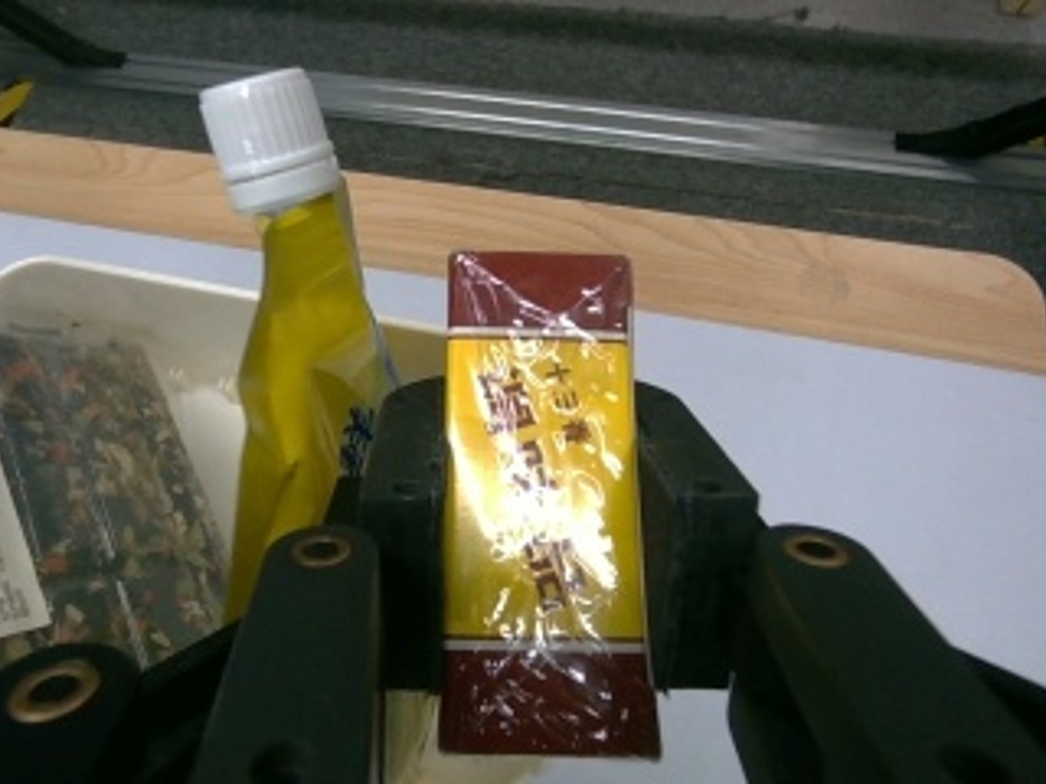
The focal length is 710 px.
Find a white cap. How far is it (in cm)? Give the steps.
Position in the image: (263, 122)
Edges: (249, 79), (291, 203)
Size in pixels = √((291 - 249)² + (203 - 79)²) = 131 px
Real size ≈ 2.1 cm
Depth = focal length · real size / size in pixels = 710 · 2.1 / 131 = 11.4 cm
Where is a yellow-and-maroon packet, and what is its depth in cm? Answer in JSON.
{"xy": [547, 684], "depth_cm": 8.3}
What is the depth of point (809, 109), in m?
1.125
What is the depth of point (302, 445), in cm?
9.0
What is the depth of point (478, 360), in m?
0.094
